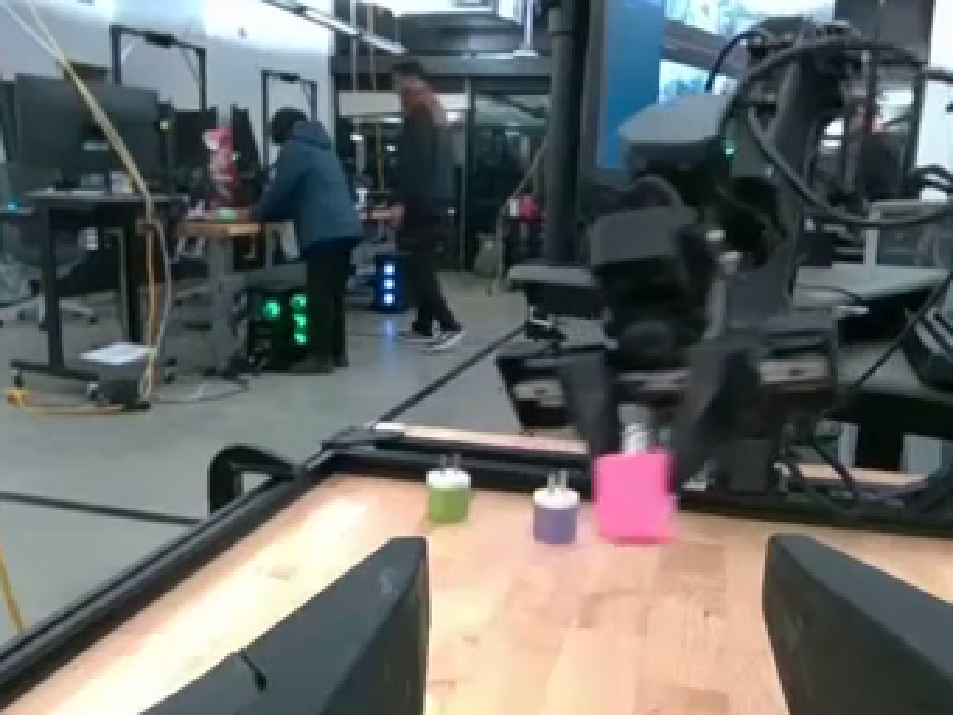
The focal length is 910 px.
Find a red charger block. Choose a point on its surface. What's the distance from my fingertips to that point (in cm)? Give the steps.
Where the fingertips would meet: at (593, 566), depth: about 11.0 cm
Red charger block: at (634, 500), depth: about 42.4 cm
Ahead = object depth - fingertip depth = 42.4 - 11.0 = 31.4 cm
Right of the fingertips: about 4.8 cm
Down from the fingertips: about 2.4 cm
Total distance = sqrt(ahead^2 + right^2 + down^2) = sqrt(31.4^2 + 4.8^2 + 2.4^2) = 31.9 cm
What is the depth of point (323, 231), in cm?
475.9
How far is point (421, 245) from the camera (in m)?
5.254
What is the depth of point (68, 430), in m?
3.926
